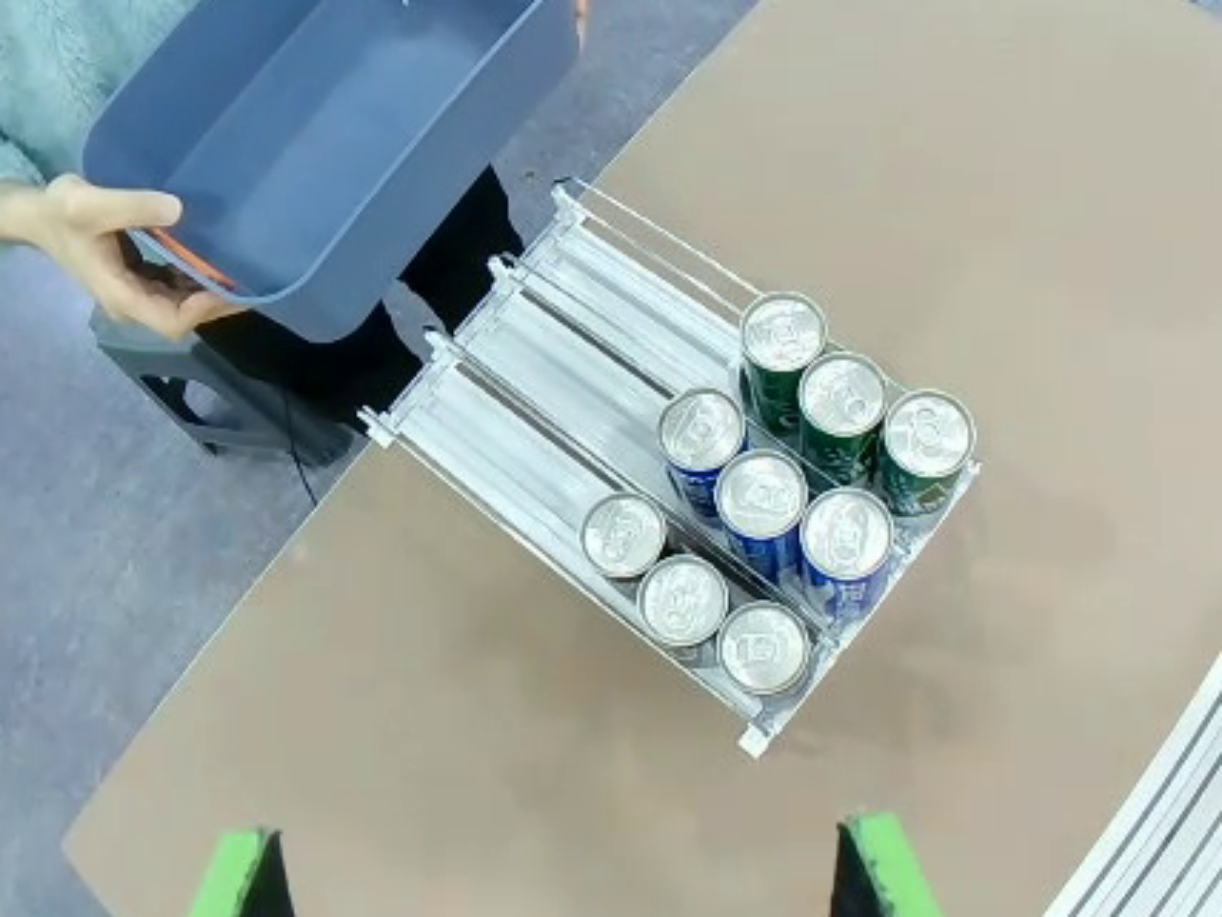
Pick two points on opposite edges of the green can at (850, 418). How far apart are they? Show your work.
Actual size ≈ 4.6 cm
Edges: (800, 418), (880, 418)
Size in pixels = 880 - 800 = 80 px
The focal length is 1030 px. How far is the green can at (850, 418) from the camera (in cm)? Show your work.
Distance = focal length × actual size / size in pixels = 1030 × 4.6 / 80 = 59.2 cm
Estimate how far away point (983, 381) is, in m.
0.690
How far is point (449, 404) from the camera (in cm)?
77.4
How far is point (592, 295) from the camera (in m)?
0.770
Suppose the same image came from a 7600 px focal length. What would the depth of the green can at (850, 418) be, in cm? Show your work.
Distance = focal length × actual size / size in pixels = 7600 × 4.6 / 80 = 437.0 cm
